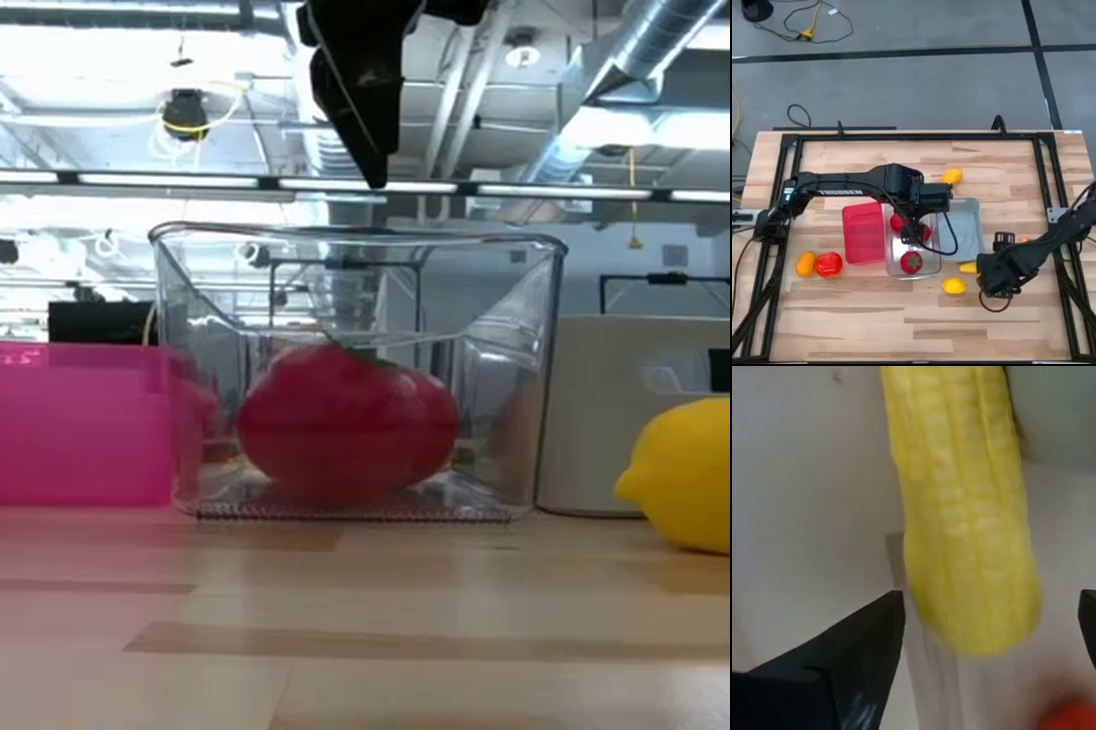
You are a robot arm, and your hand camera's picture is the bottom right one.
1. how much sideways and how much vertical for the gripper to target the corn seen at (962,518)
(in cm) Answer in a sentence.
To line the gripper up with the corn seen at (962,518), it should move 1.0 cm to the left and 3.5 cm up.
